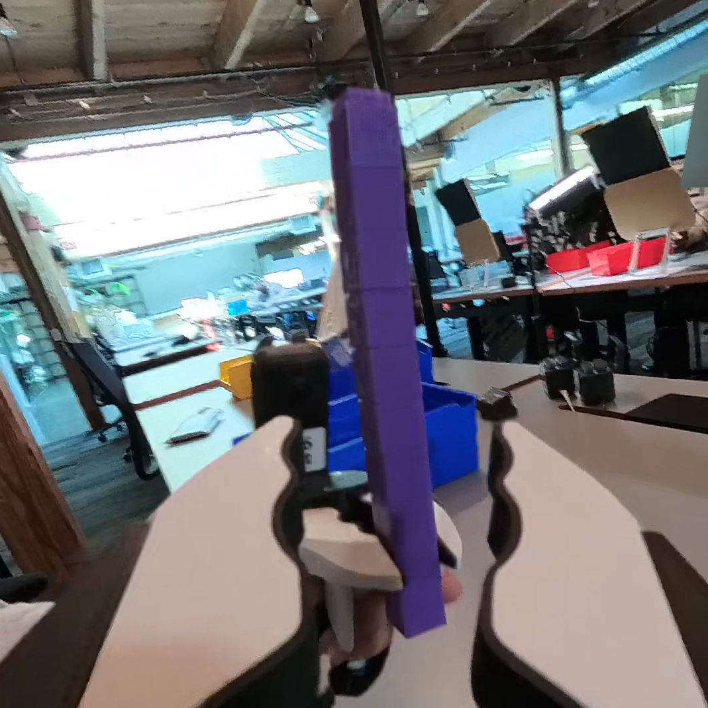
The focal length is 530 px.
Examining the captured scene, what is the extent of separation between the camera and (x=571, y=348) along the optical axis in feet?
2.961

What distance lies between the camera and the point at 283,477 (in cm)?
10.3

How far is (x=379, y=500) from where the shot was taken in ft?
0.671

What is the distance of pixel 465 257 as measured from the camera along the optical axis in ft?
10.465

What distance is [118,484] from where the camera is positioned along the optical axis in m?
3.826

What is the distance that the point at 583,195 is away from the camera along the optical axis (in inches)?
92.11
